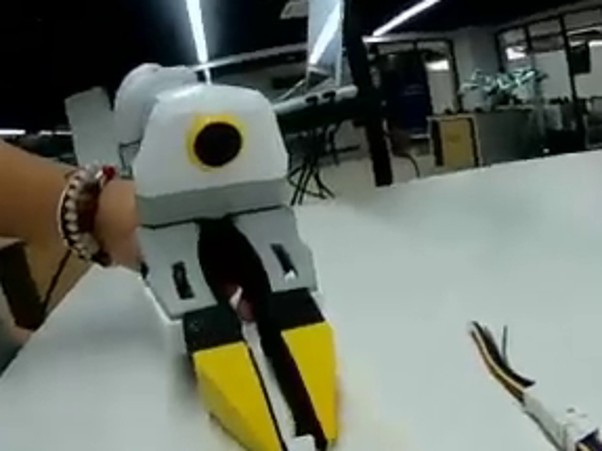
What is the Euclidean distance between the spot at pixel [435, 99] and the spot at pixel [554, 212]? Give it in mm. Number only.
5767
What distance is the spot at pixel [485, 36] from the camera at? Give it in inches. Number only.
205
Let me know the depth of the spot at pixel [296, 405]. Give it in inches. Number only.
6
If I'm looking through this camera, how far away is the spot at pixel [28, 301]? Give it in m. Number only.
1.87
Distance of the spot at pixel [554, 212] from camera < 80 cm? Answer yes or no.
Yes.
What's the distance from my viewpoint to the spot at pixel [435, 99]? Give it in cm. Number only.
565
